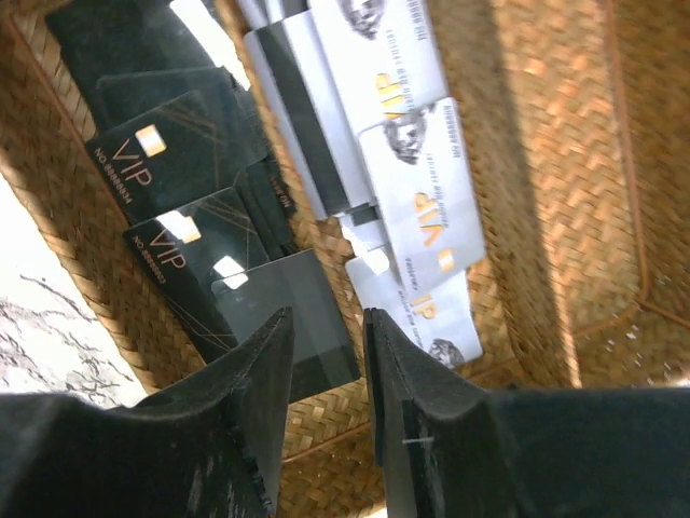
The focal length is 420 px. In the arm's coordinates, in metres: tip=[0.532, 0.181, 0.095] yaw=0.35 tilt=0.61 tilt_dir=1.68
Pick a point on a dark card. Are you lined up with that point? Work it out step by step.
Dark card: pixel (293, 281)
Spot straight below the gripper: (317, 270)
Error right in the image ≈ -0.011 m
Error up in the image ≈ -0.004 m
Image right, in the arm's axes = (cos(yaw), sin(yaw)) = (cos(0.35), sin(0.35)) = (0.939, 0.343)
Image up, in the arm's axes = (-sin(yaw), cos(yaw)) = (-0.343, 0.939)
Move = error right × image right + error up × image up = -0.011 × (0.939, 0.343) + (-0.004) × (-0.343, 0.939) = (-0.009, -0.008) m
New position = tip + move = (0.532, 0.181) + (-0.009, -0.008) = (0.523, 0.173) m
Length of the move = √((-0.009)² + (-0.008)²) = 0.012 m
Lined up (within 0.02 m)? 0.012 < 0.02, so yes
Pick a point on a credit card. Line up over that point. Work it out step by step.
Credit card: pixel (415, 157)
Spot straight below the gripper: (317, 270)
Error right in the image ≈ 0.044 m
Error up in the image ≈ 0.052 m
Image right, in the arm's axes = (cos(yaw), sin(yaw)) = (cos(0.35), sin(0.35)) = (0.939, 0.343)
Image up, in the arm's axes = (-sin(yaw), cos(yaw)) = (-0.343, 0.939)
Move = error right × image right + error up × image up = 0.044 × (0.939, 0.343) + 0.052 × (-0.343, 0.939) = (0.023, 0.064) m
New position = tip + move = (0.532, 0.181) + (0.023, 0.064) = (0.555, 0.245) m
Length of the move = √(0.023² + 0.064²) = 0.068 m
Lined up to begin with (within 0.02 m)? 0.068 ≥ 0.02, so no
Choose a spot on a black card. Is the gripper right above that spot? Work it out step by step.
Black card: pixel (205, 242)
Spot straight below the gripper: (317, 270)
Error right in the image ≈ -0.050 m
Error up in the image ≈ 0.017 m
Image right, in the arm's axes = (cos(yaw), sin(yaw)) = (cos(0.35), sin(0.35)) = (0.939, 0.343)
Image up, in the arm's axes = (-sin(yaw), cos(yaw)) = (-0.343, 0.939)
Move = error right × image right + error up × image up = -0.050 × (0.939, 0.343) + 0.017 × (-0.343, 0.939) = (-0.053, -0.001) m
New position = tip + move = (0.532, 0.181) + (-0.053, -0.001) = (0.479, 0.180) m
Length of the move = √((-0.053)² + (-0.001)²) = 0.053 m
Lined up (within 0.02 m)? 0.053 ≥ 0.02, so no
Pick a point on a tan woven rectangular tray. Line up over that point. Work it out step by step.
Tan woven rectangular tray: pixel (571, 91)
Spot straight below the gripper: (317, 270)
Error right in the image ≈ 0.127 m
Error up in the image ≈ 0.082 m
Image right, in the arm's axes = (cos(yaw), sin(yaw)) = (cos(0.35), sin(0.35)) = (0.939, 0.343)
Image up, in the arm's axes = (-sin(yaw), cos(yaw)) = (-0.343, 0.939)
Move = error right × image right + error up × image up = 0.127 × (0.939, 0.343) + 0.082 × (-0.343, 0.939) = (0.091, 0.121) m
New position = tip + move = (0.532, 0.181) + (0.091, 0.121) = (0.623, 0.302) m
Length of the move = √(0.091² + 0.121²) = 0.151 m
Lined up to begin with (within 0.02 m)? 0.151 ≥ 0.02, so no
